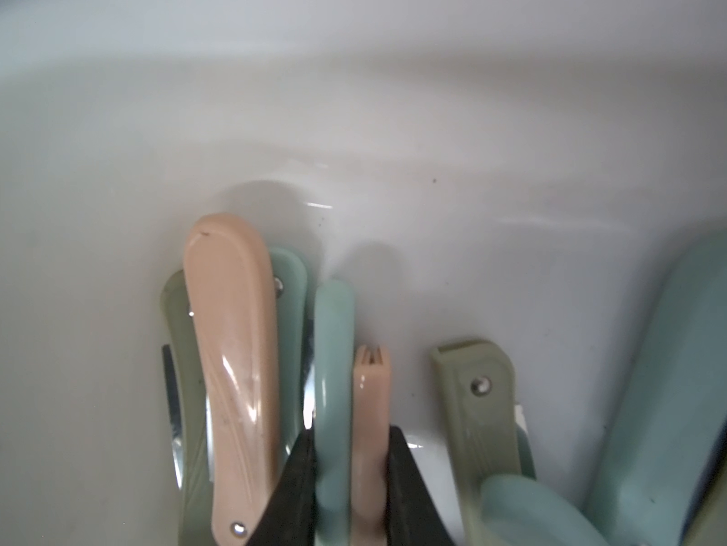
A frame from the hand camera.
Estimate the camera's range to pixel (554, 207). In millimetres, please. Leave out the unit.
87

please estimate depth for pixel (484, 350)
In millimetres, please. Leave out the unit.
91

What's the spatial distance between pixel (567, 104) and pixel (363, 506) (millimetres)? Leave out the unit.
115

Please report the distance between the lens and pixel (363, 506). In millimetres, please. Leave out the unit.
86

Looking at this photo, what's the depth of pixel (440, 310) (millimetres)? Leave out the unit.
96

